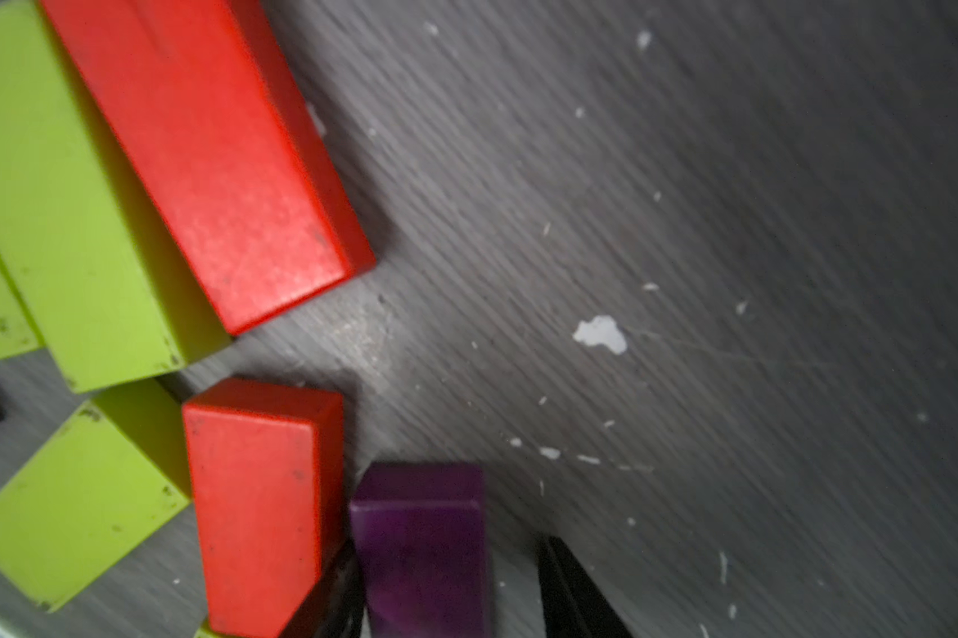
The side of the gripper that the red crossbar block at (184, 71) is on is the left.
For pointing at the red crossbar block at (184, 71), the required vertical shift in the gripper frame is up.
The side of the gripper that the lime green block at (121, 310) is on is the left.
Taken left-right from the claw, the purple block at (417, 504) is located 0.9 cm to the left.
